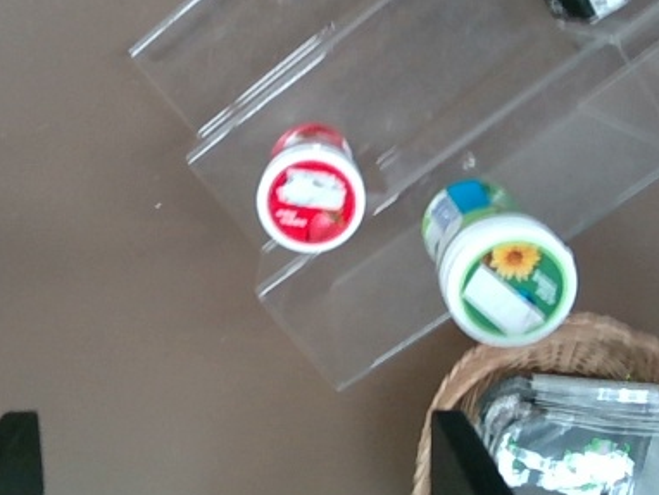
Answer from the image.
<question>Camera-to-spot at pixel (383, 425) range?</question>
<answer>0.585 meters</answer>
<question>Work out whether the spot at pixel (97, 147) or the spot at pixel (204, 459) is the more distant one.</question>
<answer>The spot at pixel (204, 459)</answer>
<question>Report the depth value at the spot at pixel (92, 447).</question>
<answer>0.589 meters</answer>
<question>depth of the spot at pixel (106, 214)</question>
<answer>0.514 meters</answer>
<question>From the camera, how far is the spot at pixel (99, 43)?</question>
<answer>0.467 meters</answer>
